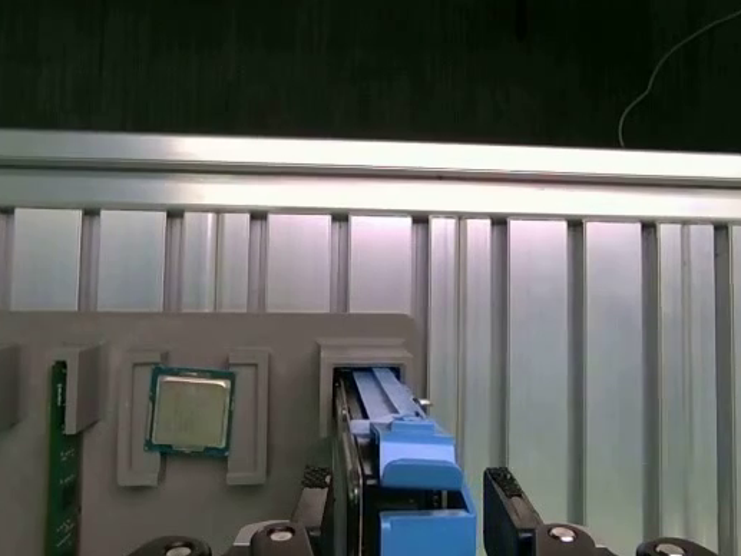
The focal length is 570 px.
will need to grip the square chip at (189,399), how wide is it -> 3.5 centimeters.
